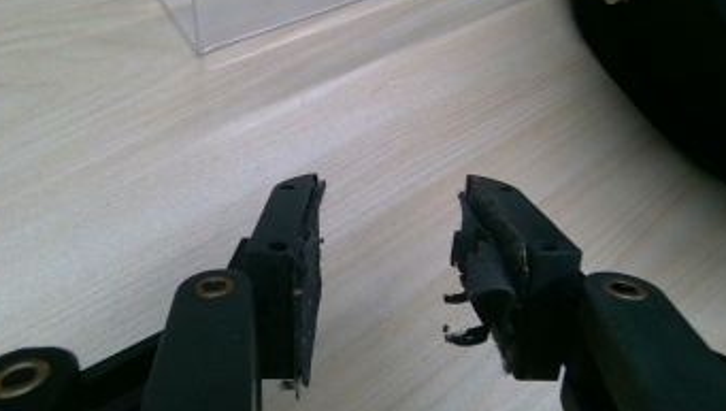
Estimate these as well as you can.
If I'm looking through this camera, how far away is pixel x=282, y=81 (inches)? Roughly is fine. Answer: Around 7 inches.
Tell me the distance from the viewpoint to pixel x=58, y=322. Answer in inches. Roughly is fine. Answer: Around 5 inches.
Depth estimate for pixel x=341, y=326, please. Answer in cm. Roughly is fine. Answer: It's about 14 centimeters away.
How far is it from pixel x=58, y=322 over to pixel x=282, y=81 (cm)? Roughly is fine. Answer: Estimated: 11 centimeters.
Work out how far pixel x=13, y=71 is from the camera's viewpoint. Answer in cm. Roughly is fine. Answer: I'd estimate 16 centimeters.
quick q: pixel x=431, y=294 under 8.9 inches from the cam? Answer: yes
